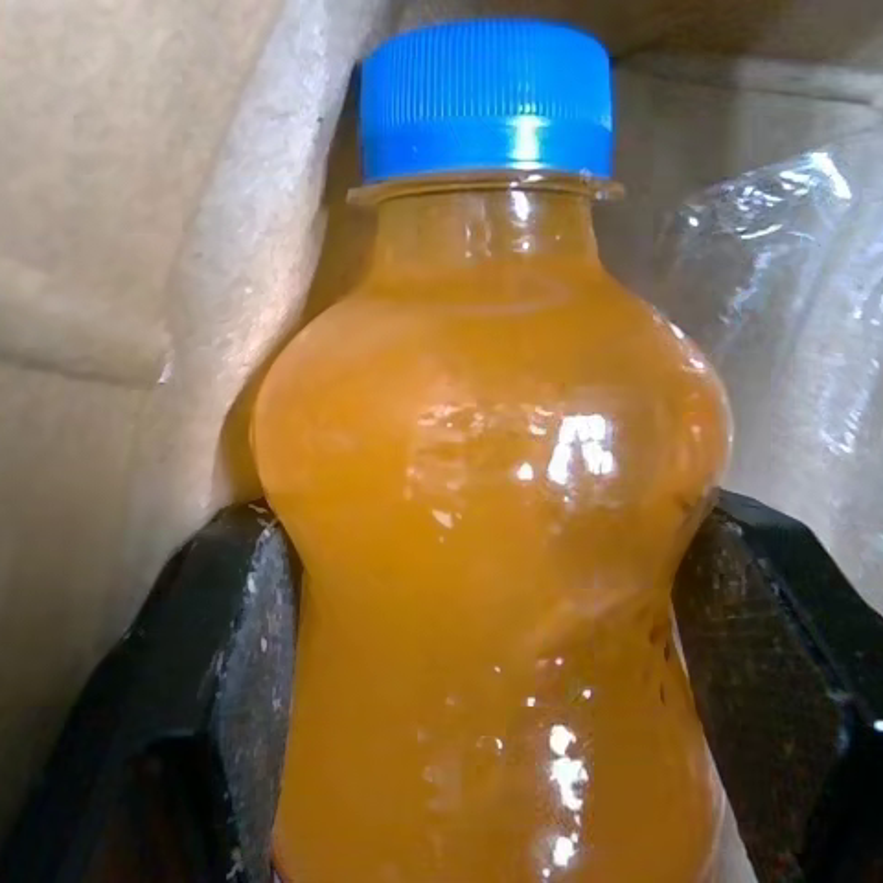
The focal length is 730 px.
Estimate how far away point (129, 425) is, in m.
0.070
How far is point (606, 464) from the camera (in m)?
0.076
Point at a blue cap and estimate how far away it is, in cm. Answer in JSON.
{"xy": [493, 92], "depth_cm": 7.8}
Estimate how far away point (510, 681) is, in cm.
8.2
